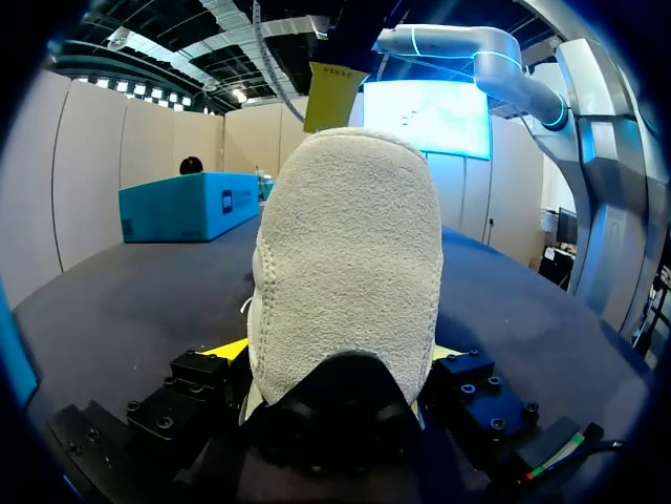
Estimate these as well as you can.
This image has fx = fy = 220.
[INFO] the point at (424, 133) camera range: 140.9 cm
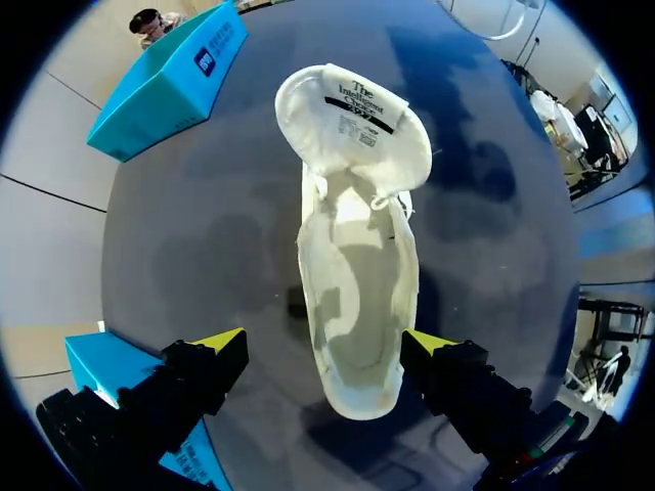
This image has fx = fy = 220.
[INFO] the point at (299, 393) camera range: 21.5 cm
